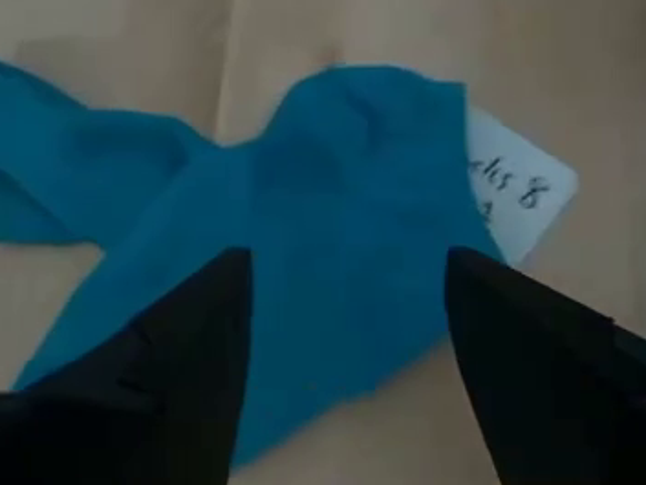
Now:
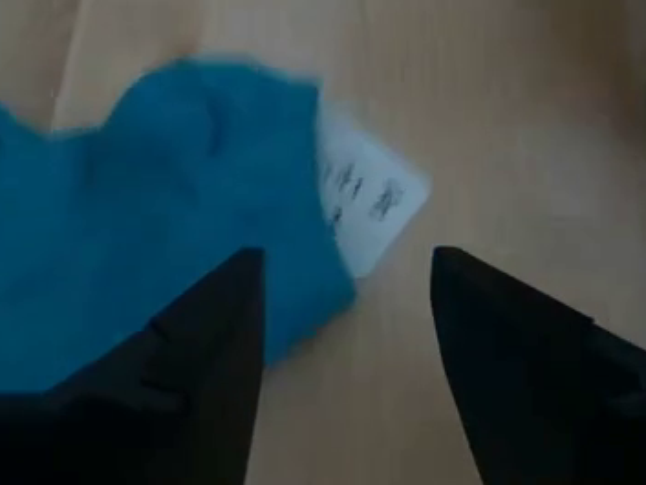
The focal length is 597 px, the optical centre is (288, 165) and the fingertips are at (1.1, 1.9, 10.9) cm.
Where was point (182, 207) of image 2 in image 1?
[349, 206]
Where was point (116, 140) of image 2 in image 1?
[279, 144]
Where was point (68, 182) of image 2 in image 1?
[240, 185]
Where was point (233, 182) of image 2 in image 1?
[394, 181]
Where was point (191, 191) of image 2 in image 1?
[356, 190]
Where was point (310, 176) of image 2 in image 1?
[462, 172]
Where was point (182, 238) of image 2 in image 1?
[352, 234]
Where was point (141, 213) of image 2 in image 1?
[313, 212]
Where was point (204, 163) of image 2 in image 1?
[361, 163]
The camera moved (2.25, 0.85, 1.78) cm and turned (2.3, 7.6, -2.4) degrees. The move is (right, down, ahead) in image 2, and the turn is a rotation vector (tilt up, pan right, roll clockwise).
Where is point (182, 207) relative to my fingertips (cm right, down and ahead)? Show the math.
In image 1: (349, 206)
Lens distortion: small
Without the rotation = (349, 206) rotated by (-2.3, -7.6, 2.4) degrees = (267, 231)
Shift in x = 267 - 182 = 85 px
Pixels from centre = 267 - 288 = -21 px
Depth = (focal length * move right - pixels from centre * move ahead) / shift = (597 * 2.25 - (-21) * 1.78) / 85 = (1343.25 - (-37.38)) / 85 = 1380.63 / 85 = 16.2 cm
Right of the camera = (x - centre x) * depth / focal length = (182 - 288) * 16.2 / 597 = -2.9 cm
Down from the camera = (y - centre y) * depth / focal length = (207 - 165) * 16.2 / 597 = 1.1 cm
From the fingertips = (right, down, depth) - fingertips = (-2.9, 1.1, 16.2) - (1.1, 1.9, 10.9) = (-4.0, -0.8, 5.3) cm
Would closing now pinch that exact spot? no
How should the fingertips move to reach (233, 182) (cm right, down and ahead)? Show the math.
In image 1: (394, 181)
Lens distortion: small
Without the rotation = (394, 181) rotated by (-2.3, -7.6, 2.4) degrees = (313, 207)
Shift in x = 313 - 233 = 80 px
Pixels from centre = 313 - 288 = 25 px
Depth = (focal length * move right - pixels from centre * move ahead) / shift = (597 * 2.25 - 25 * 1.78) / 80 = (1343.25 - 44.5) / 80 = 1298.75 / 80 = 16.2 cm
Right of the camera = (x - centre x) * depth / focal length = (233 - 288) * 16.2 / 597 = -1.5 cm
Down from the camera = (y - centre y) * depth / focal length = (182 - 165) * 16.2 / 597 = 0.5 cm
From the fingertips = (right, down, depth) - fingertips = (-1.5, 0.5, 16.2) - (1.1, 1.9, 10.9) = (-2.6, -1.4, 5.3) cm
Would closing now pinch that exact spot? no
